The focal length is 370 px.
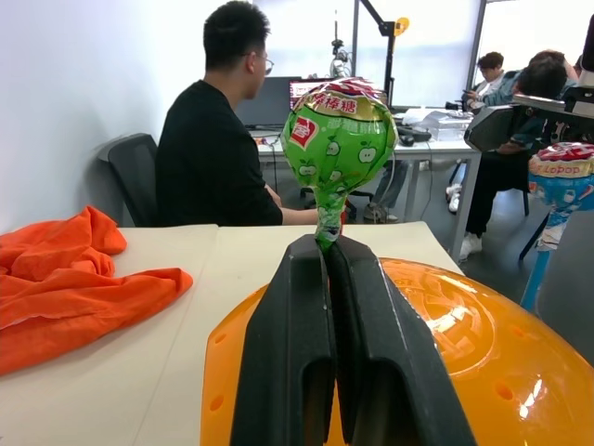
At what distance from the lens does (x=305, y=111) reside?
0.096m

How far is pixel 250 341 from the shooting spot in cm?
6.4

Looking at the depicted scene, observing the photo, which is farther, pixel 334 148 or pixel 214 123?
pixel 214 123

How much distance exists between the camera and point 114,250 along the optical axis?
0.660 metres

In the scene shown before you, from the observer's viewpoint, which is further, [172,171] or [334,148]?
[172,171]

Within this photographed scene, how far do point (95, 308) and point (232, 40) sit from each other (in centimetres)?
72.5

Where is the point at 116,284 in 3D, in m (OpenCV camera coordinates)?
(-0.251, 0.085, 0.508)

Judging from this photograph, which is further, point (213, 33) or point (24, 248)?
point (213, 33)

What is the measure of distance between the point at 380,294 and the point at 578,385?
10.8 centimetres

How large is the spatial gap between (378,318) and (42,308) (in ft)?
1.703

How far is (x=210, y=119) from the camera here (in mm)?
882

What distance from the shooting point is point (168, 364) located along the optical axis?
1.326ft

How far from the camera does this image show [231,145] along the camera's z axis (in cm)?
89.0

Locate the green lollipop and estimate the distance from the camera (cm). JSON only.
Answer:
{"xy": [338, 138], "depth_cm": 9.1}

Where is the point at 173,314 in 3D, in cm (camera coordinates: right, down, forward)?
(-16.4, 12.0, 48.6)

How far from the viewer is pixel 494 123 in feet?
0.882

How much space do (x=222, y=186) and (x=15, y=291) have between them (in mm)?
480

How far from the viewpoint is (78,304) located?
0.464 metres
